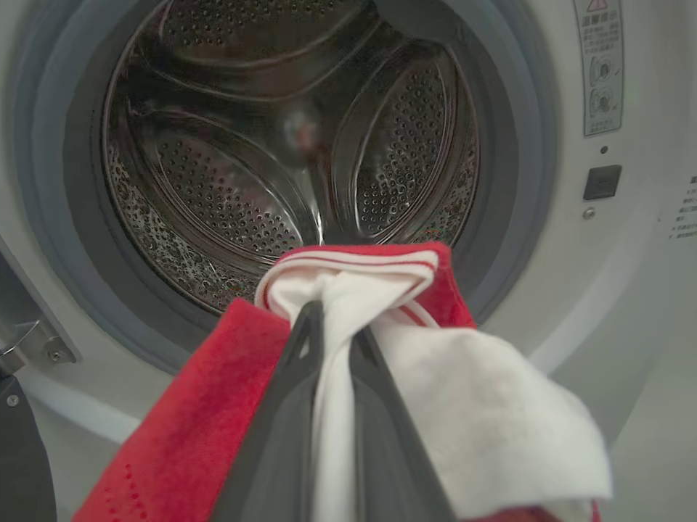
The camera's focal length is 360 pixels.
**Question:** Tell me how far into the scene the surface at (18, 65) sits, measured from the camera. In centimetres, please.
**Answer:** Maybe 16.3 cm.

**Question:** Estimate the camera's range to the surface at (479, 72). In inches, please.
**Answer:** Its depth is about 7.8 in.

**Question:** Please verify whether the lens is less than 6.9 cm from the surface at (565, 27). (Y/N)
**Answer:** N

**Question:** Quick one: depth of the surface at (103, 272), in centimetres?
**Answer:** Maybe 22.8 cm.

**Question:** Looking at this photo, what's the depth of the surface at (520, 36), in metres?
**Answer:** About 0.170 m from the camera.

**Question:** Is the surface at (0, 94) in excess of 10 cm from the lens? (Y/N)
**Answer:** Y

